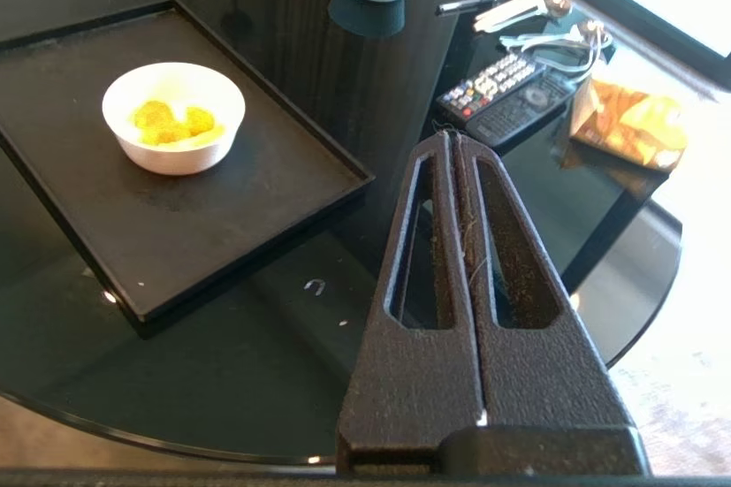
Along the camera's viewing axis, the tray near column 163, row 231 is 0.473 m out.
For the white dish near column 179, row 83, the width is 0.118 m.
